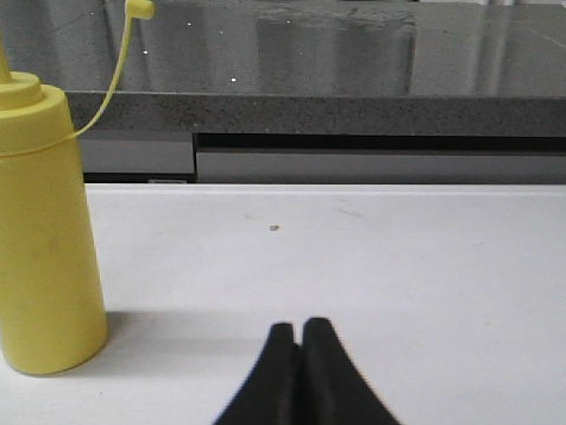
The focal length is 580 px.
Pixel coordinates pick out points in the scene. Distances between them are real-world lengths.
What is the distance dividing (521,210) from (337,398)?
52.2 centimetres

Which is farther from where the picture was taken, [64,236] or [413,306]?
[413,306]

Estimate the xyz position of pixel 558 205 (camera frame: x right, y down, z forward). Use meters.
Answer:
(0.268, -0.007, 0.566)

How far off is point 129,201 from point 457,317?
0.32m

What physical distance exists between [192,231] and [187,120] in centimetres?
11.8

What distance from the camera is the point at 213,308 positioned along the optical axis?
1.383 feet

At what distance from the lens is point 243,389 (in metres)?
0.09

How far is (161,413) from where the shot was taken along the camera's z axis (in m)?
0.34

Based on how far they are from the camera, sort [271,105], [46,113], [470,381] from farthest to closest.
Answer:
[271,105] → [470,381] → [46,113]

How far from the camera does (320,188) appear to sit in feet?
1.96

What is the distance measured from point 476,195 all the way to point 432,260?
0.450ft

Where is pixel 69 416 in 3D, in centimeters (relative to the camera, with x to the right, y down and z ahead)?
(-11.9, 11.4, 33.5)

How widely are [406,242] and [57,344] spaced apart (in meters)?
0.29

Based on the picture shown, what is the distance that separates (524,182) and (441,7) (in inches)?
21.16

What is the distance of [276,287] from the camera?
0.45 m

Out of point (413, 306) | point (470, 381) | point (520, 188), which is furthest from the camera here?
point (520, 188)

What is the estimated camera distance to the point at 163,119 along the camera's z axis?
1.875 feet

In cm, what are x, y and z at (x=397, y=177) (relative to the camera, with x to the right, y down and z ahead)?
(12.1, -3.6, 61.1)

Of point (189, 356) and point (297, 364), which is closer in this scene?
point (297, 364)

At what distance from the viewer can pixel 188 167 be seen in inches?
23.94

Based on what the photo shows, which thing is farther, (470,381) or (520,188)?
(520,188)

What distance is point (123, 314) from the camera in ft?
1.36

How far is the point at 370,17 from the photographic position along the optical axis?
3.083 ft
